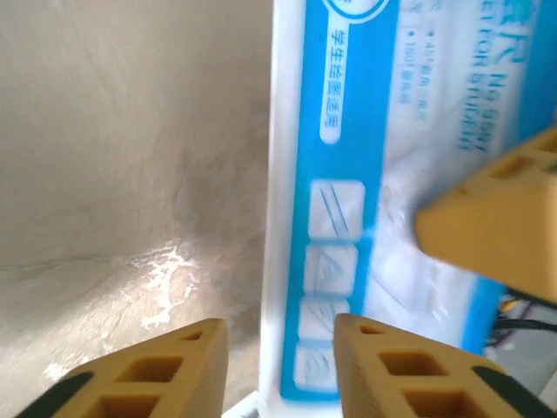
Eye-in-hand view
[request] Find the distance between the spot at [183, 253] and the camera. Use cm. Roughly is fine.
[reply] Roughly 14 cm.
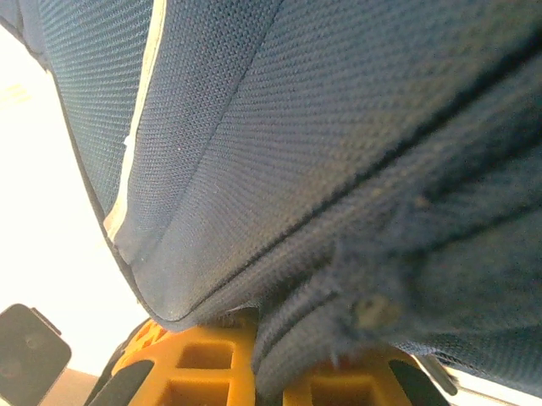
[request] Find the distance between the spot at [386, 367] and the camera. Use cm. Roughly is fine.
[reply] Roughly 6 cm.
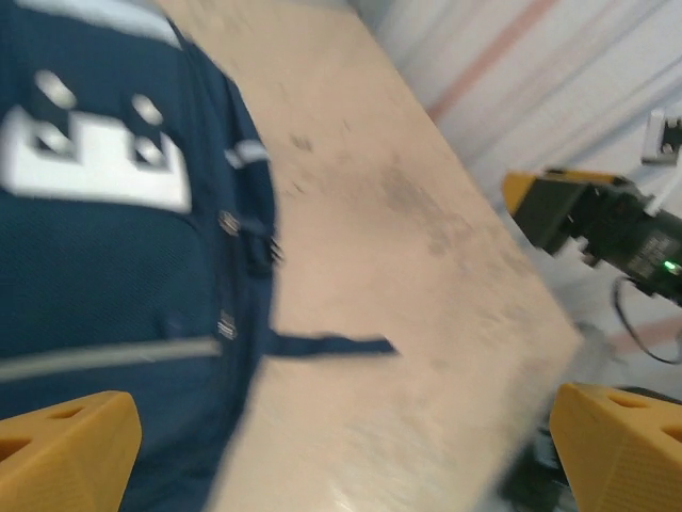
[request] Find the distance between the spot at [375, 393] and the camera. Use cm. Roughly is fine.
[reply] Roughly 40 cm.
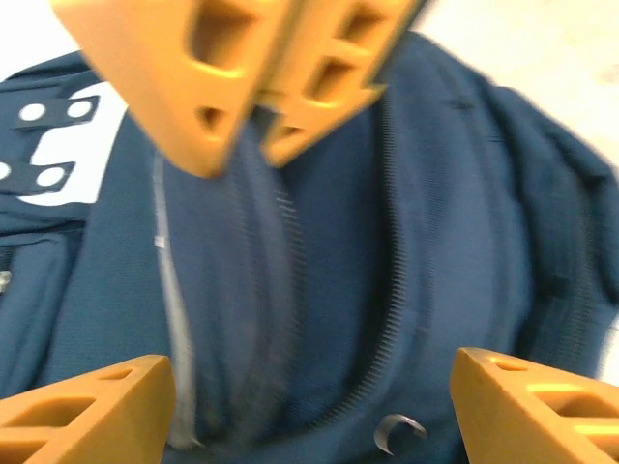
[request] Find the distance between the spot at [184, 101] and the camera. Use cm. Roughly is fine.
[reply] Roughly 6 cm.
